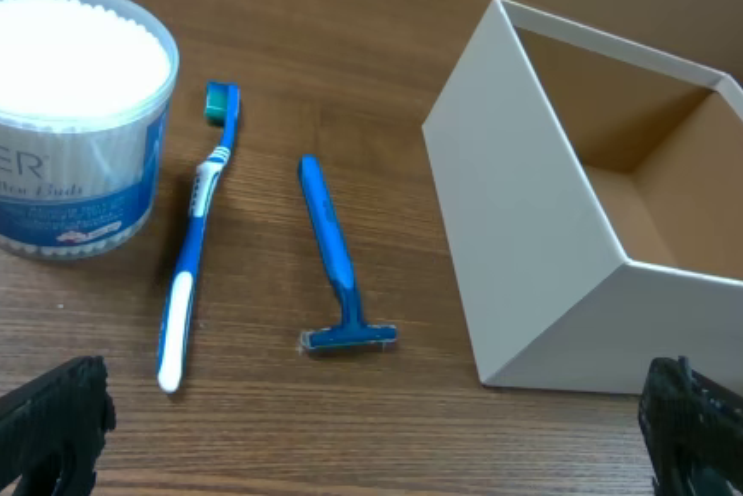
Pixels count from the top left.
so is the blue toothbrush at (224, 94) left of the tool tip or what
Yes

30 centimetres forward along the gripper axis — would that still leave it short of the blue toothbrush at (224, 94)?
No

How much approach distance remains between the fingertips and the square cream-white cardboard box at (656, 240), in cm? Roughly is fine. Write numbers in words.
Twenty-seven centimetres

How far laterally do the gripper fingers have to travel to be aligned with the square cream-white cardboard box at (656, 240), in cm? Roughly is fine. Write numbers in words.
Right by nineteen centimetres

